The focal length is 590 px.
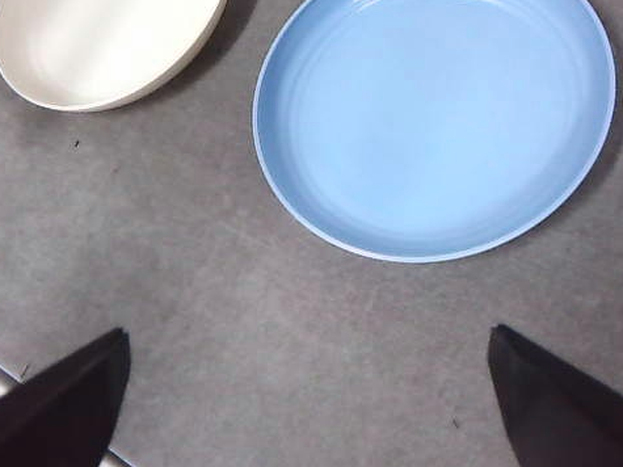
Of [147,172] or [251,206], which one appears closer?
[251,206]

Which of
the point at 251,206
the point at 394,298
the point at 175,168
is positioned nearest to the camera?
the point at 394,298

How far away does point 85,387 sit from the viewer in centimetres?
10.3

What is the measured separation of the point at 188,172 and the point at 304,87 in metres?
0.10

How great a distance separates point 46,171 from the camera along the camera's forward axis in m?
0.42

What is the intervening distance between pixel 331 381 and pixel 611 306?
0.480 ft

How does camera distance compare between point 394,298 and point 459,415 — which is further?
point 394,298

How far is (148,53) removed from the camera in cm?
41.3

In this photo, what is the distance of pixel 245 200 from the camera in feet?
1.22

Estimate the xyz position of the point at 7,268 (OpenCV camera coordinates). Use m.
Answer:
(-0.209, 0.024, 0.409)

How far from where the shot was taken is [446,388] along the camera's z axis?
0.30 meters

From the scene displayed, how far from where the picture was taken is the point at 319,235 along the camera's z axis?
1.075 feet

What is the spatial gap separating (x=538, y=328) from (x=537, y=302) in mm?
13

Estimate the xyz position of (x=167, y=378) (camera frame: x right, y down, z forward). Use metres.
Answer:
(-0.084, 0.085, 0.352)

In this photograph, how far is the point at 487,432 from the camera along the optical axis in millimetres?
294

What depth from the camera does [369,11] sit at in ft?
1.22

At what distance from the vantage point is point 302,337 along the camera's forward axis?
0.34 metres

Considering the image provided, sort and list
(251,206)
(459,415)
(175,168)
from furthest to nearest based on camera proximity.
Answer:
(175,168) → (251,206) → (459,415)

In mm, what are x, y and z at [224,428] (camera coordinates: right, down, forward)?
(-48, 107, 333)

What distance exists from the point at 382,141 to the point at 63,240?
0.23 metres

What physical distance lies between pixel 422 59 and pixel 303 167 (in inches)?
3.86

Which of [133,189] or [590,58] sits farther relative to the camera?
[133,189]

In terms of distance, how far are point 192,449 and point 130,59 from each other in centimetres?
26.6
